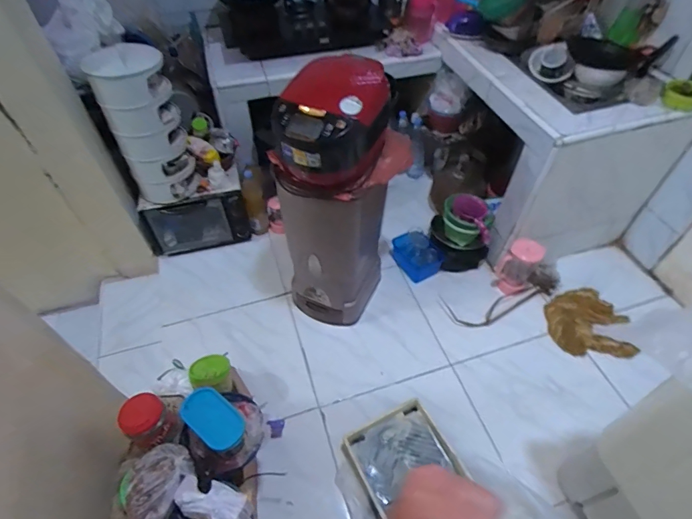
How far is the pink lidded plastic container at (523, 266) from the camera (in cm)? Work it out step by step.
Endpoints: (532, 239), (502, 293)
Actual size ≈ 24.0 cm
Size in pixels = √((532 - 502)² + (293 - 239)²) = 62 px
Focal length ≈ 410 px
Depth = focal length · actual size / size in pixels = 410 · 24.0 / 62 = 158.7 cm
